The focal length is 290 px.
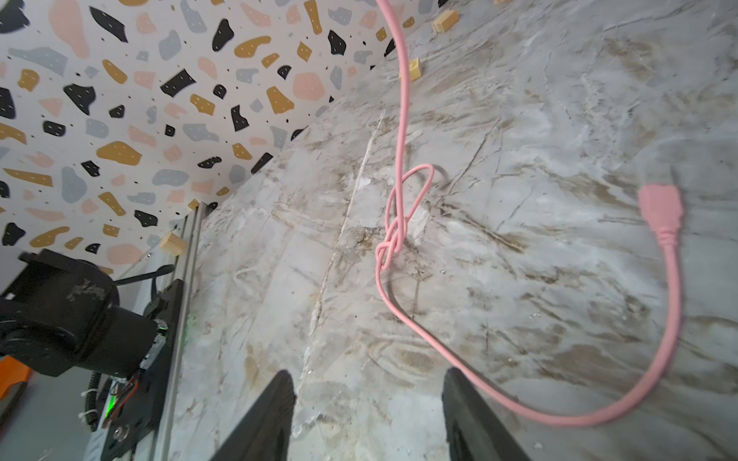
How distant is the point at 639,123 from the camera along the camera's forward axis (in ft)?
0.648

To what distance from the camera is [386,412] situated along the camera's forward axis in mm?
183

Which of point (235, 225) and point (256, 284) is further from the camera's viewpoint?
point (235, 225)

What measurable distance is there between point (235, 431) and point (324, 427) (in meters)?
0.151

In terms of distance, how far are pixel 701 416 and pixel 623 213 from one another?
9.8 cm

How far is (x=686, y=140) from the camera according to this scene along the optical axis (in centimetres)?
17.6

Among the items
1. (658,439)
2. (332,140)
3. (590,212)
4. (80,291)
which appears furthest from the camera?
(332,140)

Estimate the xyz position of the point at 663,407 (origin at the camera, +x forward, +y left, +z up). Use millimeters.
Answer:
(125, -125, -70)

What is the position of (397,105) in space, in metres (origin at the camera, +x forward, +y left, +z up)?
(0.389, -0.039, 0.161)

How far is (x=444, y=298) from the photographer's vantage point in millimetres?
203

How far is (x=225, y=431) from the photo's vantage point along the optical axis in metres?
0.242

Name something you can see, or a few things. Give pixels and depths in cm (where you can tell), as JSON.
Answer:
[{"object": "pink cord", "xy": [405, 99]}, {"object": "knot", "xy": [390, 241], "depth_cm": 25.4}, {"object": "plug", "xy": [661, 209], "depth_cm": 16.4}]

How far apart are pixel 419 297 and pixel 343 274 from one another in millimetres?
81

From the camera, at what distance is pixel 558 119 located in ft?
0.771

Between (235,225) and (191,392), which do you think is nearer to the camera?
(191,392)

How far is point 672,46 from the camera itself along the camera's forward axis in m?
0.216

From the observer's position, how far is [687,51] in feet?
0.680

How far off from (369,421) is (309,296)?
0.119 metres
